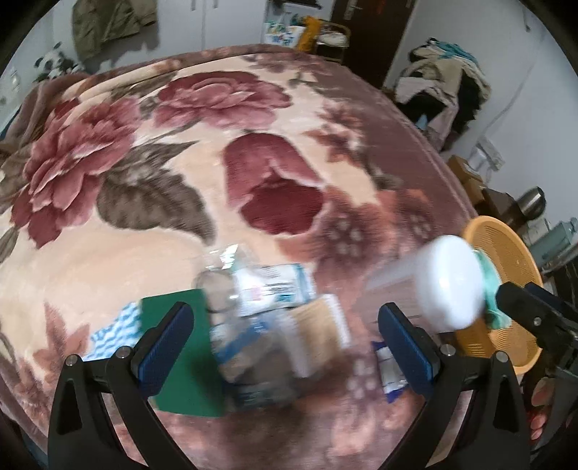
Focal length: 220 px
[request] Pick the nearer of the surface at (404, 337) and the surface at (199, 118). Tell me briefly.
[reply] Going with the surface at (404, 337).
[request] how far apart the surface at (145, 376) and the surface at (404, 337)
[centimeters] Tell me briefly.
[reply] Roughly 10.4 centimetres.
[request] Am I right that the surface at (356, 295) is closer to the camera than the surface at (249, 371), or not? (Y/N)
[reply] N.
